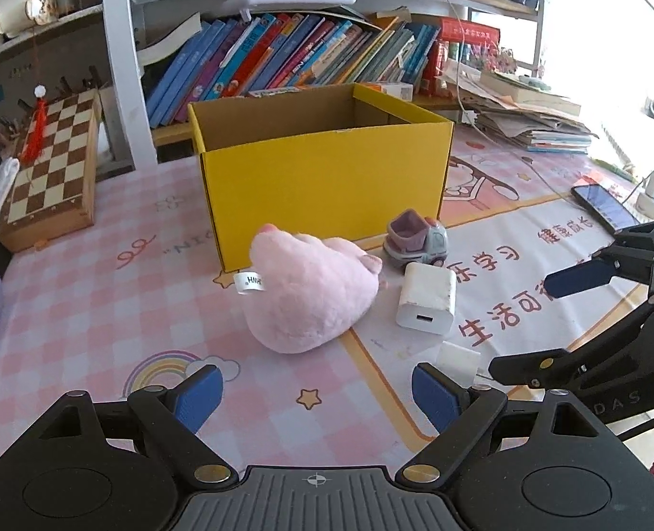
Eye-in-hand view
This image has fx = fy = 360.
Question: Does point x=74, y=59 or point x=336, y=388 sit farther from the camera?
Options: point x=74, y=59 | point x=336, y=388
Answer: point x=74, y=59

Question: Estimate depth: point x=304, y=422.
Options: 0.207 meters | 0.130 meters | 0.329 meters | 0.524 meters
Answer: 0.207 meters

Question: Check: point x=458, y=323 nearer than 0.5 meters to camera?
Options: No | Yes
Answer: Yes

